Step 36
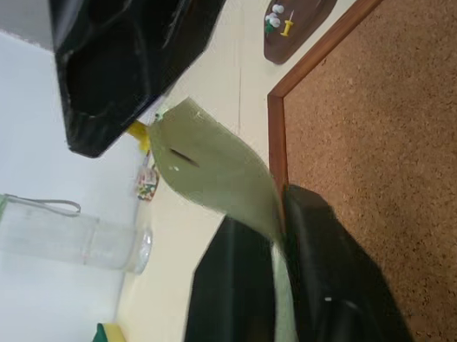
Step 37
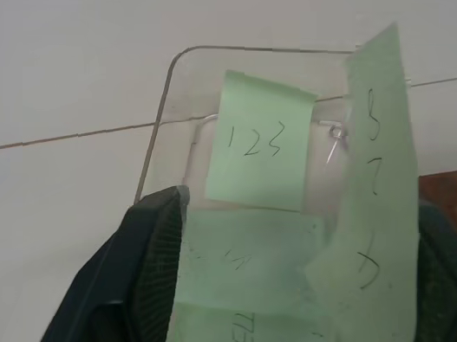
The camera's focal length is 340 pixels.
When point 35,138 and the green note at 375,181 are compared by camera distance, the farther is point 35,138.
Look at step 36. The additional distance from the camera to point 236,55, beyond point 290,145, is 0.214 meters.
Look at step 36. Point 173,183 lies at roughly 0.074 meters from the camera.
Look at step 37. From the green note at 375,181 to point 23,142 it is 0.228 meters.
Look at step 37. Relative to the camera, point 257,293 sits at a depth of 0.164 meters.
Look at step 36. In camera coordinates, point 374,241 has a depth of 0.145 meters.
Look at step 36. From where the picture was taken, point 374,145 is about 0.161 meters away.
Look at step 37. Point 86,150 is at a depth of 0.238 meters.
